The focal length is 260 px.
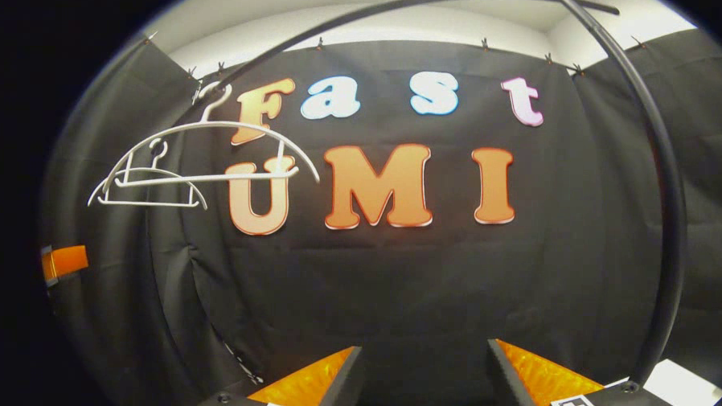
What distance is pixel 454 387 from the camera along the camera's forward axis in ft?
2.87

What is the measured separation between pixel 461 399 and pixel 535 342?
20.52 inches

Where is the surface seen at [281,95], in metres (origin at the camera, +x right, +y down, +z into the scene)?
(-0.348, -0.504, 0.948)

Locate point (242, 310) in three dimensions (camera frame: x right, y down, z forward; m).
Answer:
(-0.545, 0.492, 0.955)

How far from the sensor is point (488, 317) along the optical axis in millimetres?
872

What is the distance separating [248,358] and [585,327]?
5.416ft

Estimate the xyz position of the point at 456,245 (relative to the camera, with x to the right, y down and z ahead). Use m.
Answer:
(0.349, 0.175, 0.892)

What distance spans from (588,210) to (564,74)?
868mm

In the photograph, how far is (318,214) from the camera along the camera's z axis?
0.89 metres

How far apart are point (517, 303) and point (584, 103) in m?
1.20

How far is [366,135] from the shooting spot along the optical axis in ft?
2.93

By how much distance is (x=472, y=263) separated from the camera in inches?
34.58

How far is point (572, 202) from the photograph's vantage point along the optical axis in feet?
2.75

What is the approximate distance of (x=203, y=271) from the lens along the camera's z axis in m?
0.95

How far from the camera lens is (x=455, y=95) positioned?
891 mm

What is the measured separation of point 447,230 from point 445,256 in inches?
4.29

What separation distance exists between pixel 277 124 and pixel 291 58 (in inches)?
15.18

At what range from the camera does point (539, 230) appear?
87.9 centimetres
